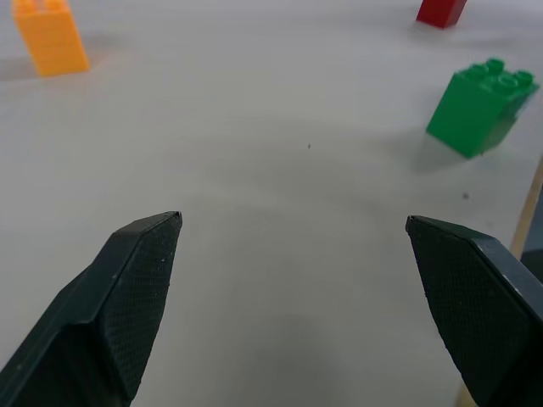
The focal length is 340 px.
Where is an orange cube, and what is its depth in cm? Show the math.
Pixel: (46, 23)
Edge pixels: (26, 43), (75, 26)
Span in pixels = √((75 - 26)² + (43 - 26)²) = 52 px
Real span ≈ 3.3 cm
Distance = focal length · real span / span in pixels = 340 · 3.3 / 52 = 21.6 cm
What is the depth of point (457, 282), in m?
0.074
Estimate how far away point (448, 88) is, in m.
0.186
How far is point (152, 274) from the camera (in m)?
0.077
